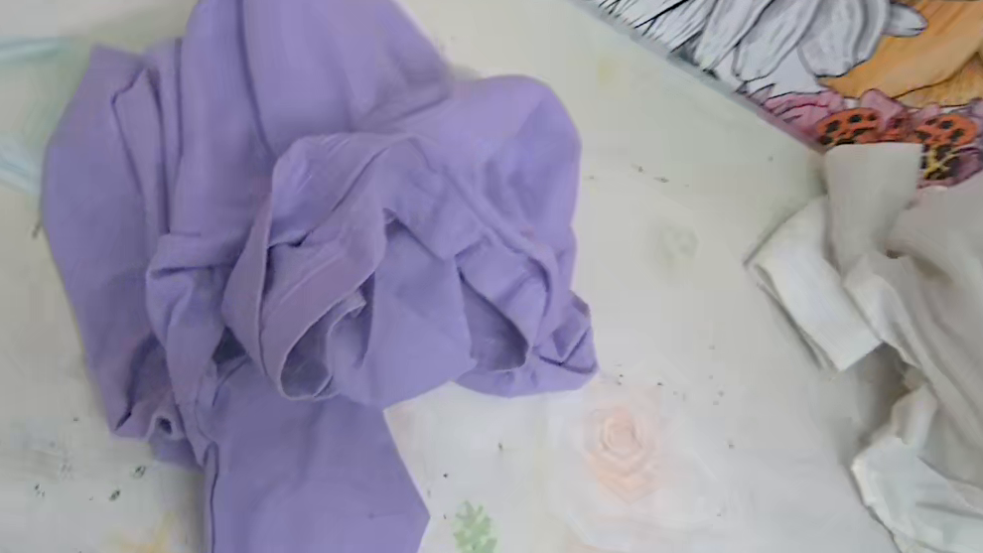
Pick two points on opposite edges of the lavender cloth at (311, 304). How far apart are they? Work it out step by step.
Physical span ~ 24.1 cm
Opposite edges: (101, 393), (575, 193)
Apparent span = sqrt((575 - 101)**2 + (393 - 193)**2) = 514 px
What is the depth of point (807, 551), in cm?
40.3
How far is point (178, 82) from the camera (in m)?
0.285
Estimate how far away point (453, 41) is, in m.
0.440
